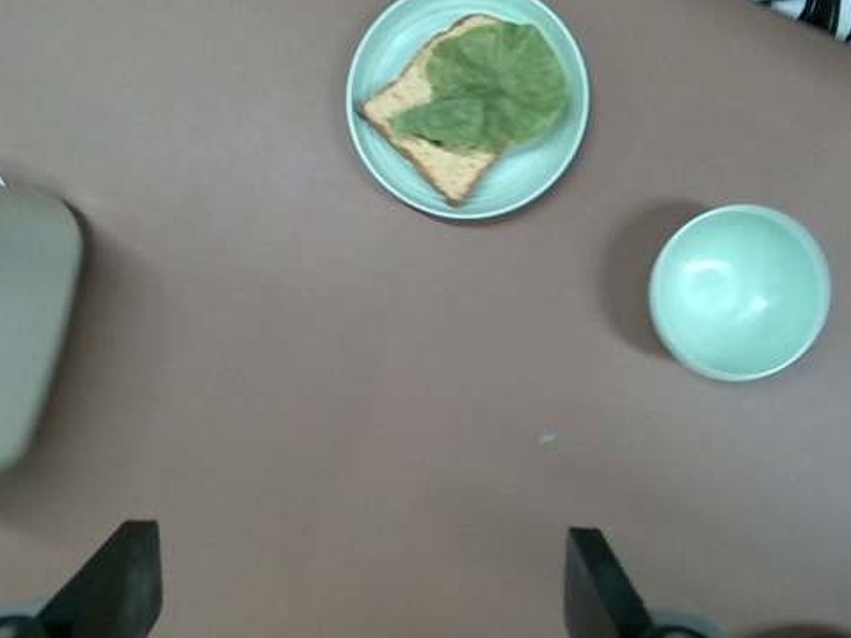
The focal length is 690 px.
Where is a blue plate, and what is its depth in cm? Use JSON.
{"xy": [530, 167], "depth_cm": 57.5}
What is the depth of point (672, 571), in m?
0.585
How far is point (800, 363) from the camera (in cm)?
57.9
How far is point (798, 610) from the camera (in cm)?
58.0
